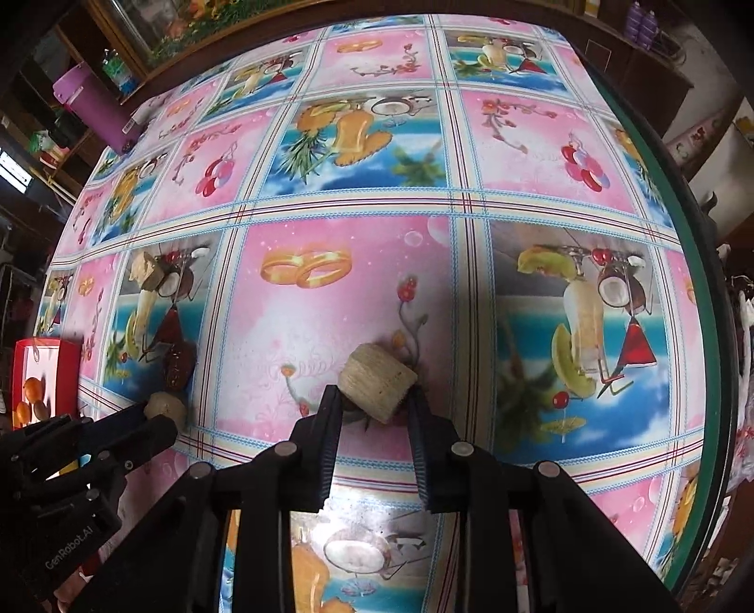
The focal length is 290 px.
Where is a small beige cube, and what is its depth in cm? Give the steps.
Position in the image: (375, 382)
Endpoints: (346, 361), (401, 400)
Apparent size = √((401 − 346)² + (400 − 361)²) = 67 px
Real size ≈ 2.7 cm
Distance = focal length × real size ÷ apparent size = 290 × 2.7 ÷ 67 = 11.7 cm
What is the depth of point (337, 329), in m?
0.141
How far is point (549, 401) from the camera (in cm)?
11.6
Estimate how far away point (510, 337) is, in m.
0.127
